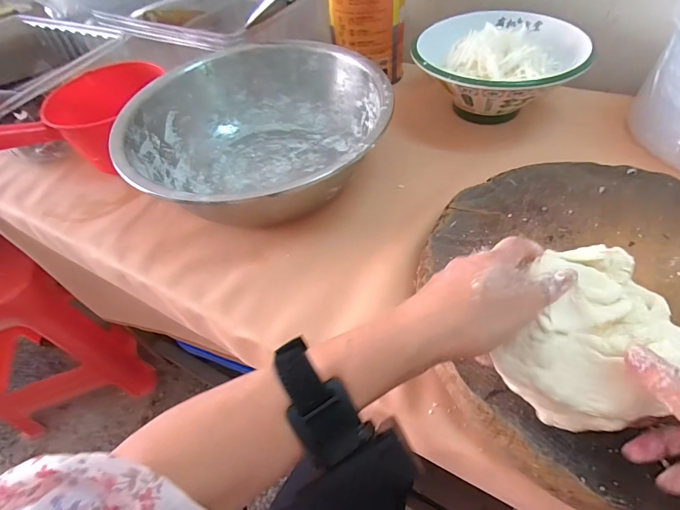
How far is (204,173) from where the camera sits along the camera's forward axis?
562 millimetres

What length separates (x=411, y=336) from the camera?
0.220m

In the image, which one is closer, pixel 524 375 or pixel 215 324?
pixel 524 375

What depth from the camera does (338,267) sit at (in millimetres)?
424

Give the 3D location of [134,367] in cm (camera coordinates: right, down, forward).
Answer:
(-62.1, 34.0, 114.5)

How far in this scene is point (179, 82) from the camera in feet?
1.794

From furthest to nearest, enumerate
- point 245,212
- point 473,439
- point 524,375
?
point 245,212 → point 473,439 → point 524,375

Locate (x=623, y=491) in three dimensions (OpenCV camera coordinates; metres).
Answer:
(0.184, 0.154, 0.247)

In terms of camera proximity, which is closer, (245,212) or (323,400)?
(323,400)

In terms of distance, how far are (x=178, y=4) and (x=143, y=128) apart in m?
0.378

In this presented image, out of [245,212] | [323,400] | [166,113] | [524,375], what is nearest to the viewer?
[323,400]

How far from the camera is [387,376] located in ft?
0.716

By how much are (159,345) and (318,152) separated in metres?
0.800

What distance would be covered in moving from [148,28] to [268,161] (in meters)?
0.372

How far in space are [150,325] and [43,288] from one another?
0.909ft

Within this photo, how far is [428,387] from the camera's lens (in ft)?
1.107

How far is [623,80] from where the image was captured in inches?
24.68

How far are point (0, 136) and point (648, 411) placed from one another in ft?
2.419

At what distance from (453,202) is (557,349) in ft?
0.702

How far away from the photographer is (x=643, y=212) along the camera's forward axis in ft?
1.279

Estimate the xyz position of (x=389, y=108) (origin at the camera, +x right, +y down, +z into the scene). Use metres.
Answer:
(0.057, -0.170, 0.441)

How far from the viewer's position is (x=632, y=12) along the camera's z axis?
1.874 ft
